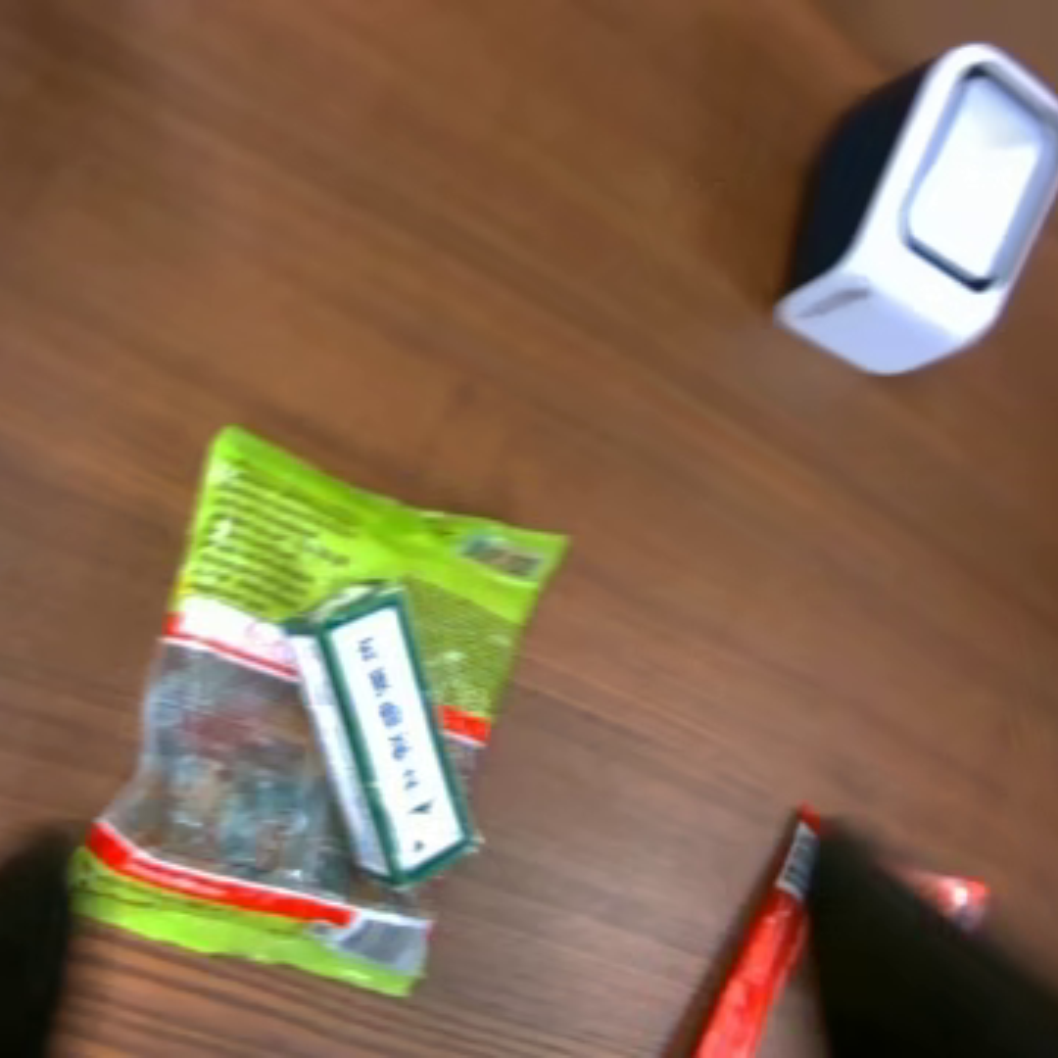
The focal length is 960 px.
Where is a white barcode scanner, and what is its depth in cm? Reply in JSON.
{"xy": [950, 151], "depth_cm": 40.6}
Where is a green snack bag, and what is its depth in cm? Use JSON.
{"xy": [218, 868], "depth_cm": 29.3}
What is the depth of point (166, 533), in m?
0.326
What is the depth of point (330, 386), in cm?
35.6
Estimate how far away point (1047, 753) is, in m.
0.532
